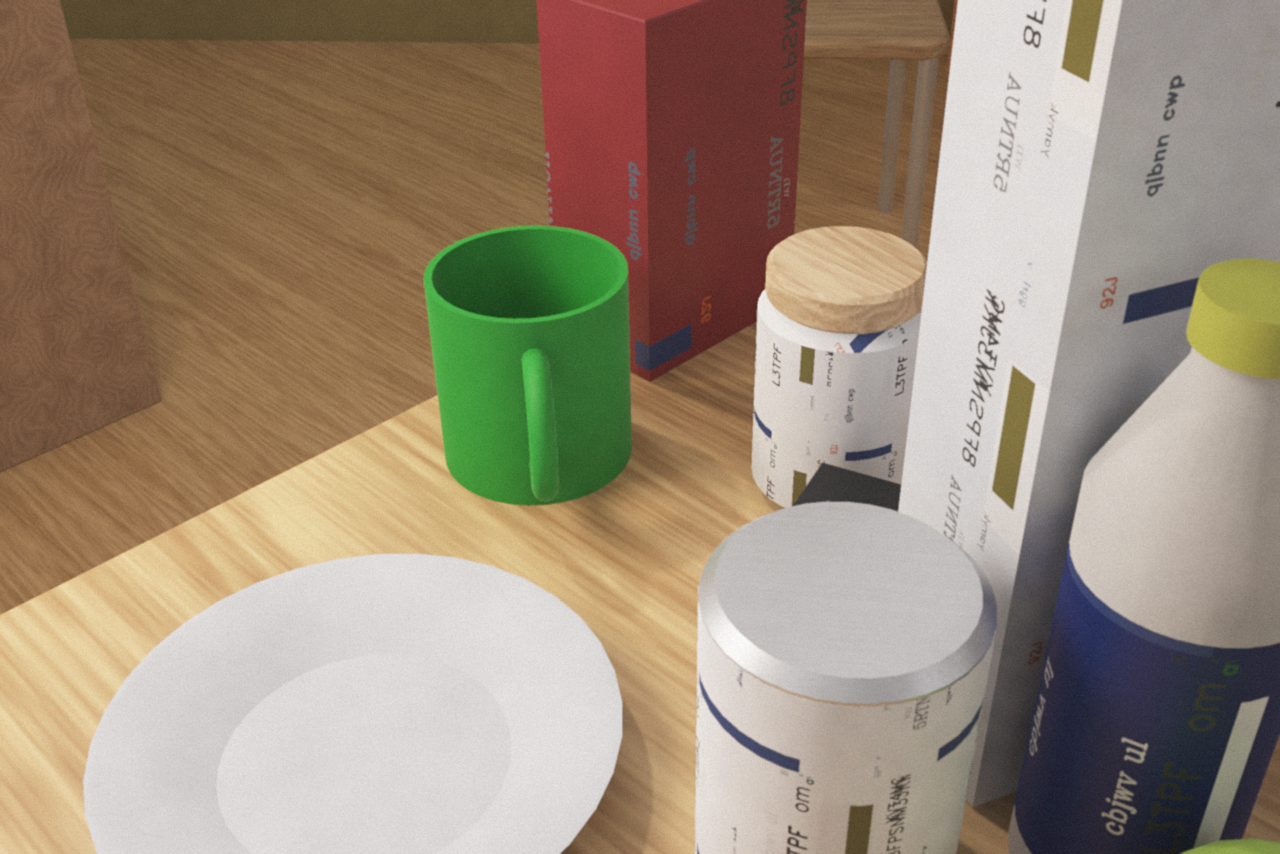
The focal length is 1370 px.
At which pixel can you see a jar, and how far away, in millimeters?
(835,357), 487 millimeters

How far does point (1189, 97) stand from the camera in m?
0.30

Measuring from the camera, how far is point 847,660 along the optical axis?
0.32 meters

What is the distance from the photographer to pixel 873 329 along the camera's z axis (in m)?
0.48

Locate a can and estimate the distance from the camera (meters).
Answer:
(838, 684), 0.314 meters

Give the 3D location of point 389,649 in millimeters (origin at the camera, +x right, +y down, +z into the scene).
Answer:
(-87, 77, 474)

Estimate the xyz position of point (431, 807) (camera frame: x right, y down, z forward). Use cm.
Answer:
(-6.4, 11.6, 41.8)

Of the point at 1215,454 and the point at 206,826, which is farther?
the point at 206,826

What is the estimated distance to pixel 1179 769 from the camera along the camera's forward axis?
1.111 ft

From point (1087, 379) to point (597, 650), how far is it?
190 millimetres

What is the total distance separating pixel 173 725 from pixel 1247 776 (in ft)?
1.04

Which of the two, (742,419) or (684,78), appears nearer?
(684,78)

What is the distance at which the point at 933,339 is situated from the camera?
1.236ft

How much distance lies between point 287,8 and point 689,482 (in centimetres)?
313.9

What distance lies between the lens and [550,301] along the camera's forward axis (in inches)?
22.85

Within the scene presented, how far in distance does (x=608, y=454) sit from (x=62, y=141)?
1.51 m

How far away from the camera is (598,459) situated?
0.55 m

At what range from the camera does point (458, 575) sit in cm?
48.6

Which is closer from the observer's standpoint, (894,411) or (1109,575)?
(1109,575)
